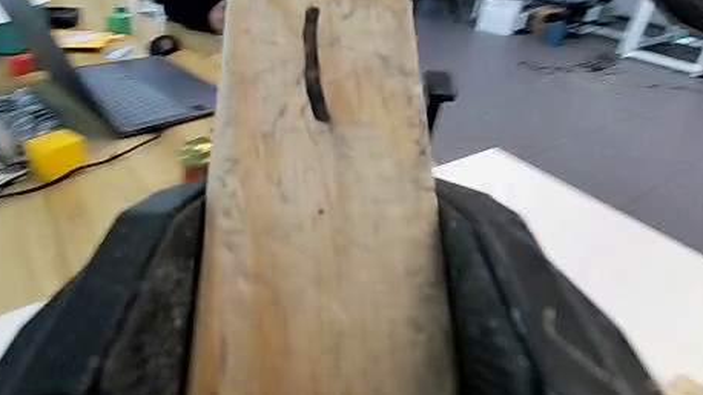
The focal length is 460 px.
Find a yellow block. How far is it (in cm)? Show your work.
Position in the image: (59, 151)
Edge pixels: (50, 132), (64, 175)
Size in the image = sqrt((64 - 50)**2 + (175 - 132)**2) = 45 px
Real size ~ 6.0 cm
Distance = focal length * real size / size in the image = 460 * 6.0 / 45 = 61.3 cm
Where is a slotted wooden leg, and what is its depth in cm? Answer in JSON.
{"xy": [321, 363], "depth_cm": 7.1}
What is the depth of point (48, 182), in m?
0.598
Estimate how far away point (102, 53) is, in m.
1.014
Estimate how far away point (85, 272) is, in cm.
6.3
